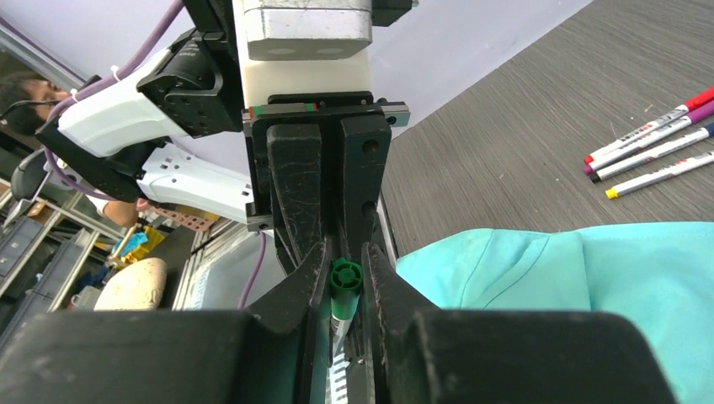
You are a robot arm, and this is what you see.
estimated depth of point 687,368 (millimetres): 244
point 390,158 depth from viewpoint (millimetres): 639
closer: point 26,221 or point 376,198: point 376,198
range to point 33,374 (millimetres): 30
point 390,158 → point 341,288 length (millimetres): 531
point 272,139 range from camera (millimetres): 150
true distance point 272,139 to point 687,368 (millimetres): 308
